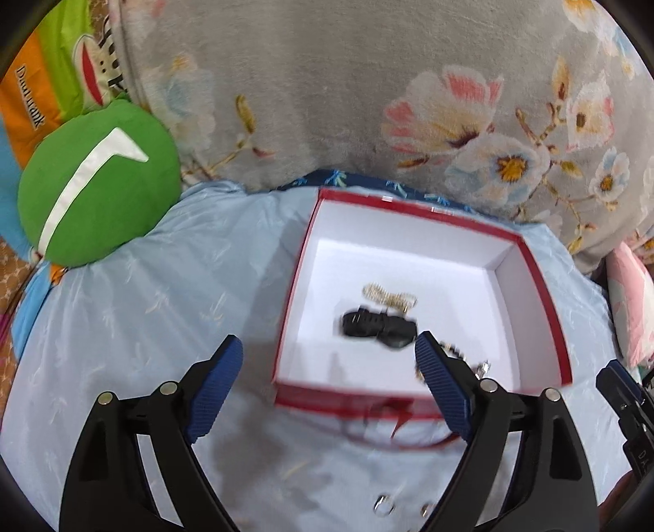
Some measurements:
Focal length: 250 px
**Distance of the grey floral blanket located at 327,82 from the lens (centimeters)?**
29.0

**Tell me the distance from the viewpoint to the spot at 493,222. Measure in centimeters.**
41.9

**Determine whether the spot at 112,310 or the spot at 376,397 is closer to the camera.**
spot at 376,397

